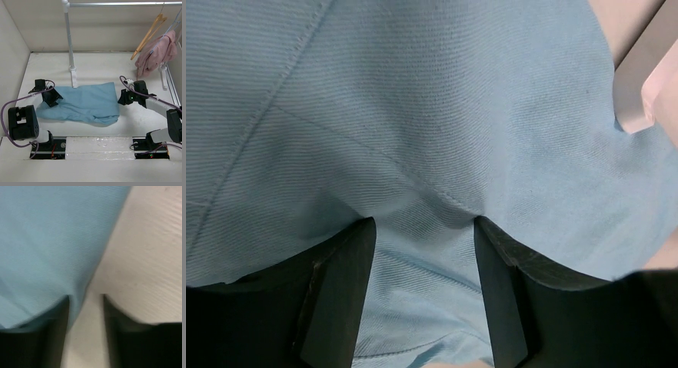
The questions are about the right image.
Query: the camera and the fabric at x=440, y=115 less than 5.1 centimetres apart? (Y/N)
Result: N
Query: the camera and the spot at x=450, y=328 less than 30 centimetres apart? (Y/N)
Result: Y
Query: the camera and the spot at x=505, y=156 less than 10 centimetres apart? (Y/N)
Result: N
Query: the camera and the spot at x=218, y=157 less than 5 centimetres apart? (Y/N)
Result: N
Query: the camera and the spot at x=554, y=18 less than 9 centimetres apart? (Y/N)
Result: N
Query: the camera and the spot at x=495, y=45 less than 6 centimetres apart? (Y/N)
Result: N
